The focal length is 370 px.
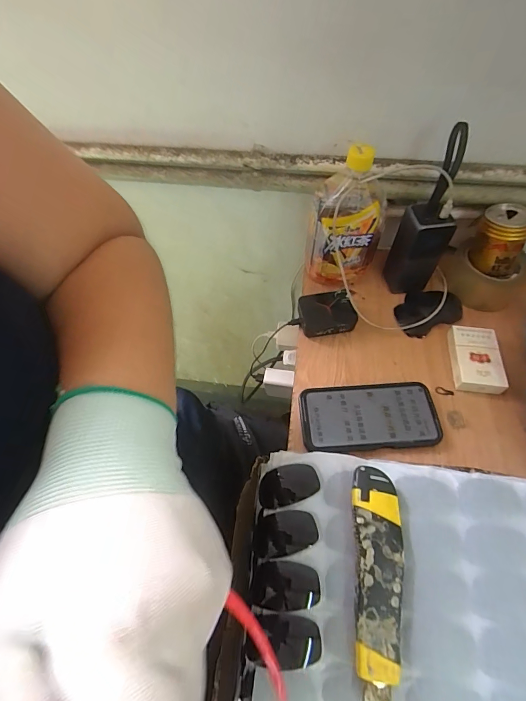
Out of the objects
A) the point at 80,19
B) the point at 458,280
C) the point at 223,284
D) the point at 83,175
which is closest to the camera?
the point at 83,175

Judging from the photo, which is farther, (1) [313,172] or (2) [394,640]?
(1) [313,172]

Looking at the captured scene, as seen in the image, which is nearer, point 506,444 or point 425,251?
point 506,444

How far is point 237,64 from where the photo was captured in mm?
458

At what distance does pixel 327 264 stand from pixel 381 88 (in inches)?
8.64

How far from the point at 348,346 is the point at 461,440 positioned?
0.599 feet

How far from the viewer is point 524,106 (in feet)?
1.48

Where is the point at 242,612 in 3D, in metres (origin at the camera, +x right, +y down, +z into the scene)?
(-0.012, 0.151, 0.218)

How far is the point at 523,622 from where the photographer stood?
0.29 m

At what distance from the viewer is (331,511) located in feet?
1.08

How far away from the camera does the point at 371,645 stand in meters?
0.27

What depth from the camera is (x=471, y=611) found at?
29.5 centimetres

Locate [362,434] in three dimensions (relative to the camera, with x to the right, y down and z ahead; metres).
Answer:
(0.119, 0.100, 0.448)

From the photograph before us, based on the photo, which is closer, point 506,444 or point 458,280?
point 506,444

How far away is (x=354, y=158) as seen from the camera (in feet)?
1.37

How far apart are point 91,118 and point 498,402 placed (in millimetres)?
667

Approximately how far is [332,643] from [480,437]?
298 mm

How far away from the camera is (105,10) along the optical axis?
404 mm

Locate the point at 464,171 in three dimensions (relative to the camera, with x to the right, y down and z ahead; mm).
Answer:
(271, -241, 494)

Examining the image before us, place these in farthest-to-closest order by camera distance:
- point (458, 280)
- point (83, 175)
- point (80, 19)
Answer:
point (458, 280), point (80, 19), point (83, 175)

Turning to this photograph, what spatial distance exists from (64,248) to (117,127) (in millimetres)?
387

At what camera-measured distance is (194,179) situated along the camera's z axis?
0.54 meters

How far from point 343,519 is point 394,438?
0.15 m
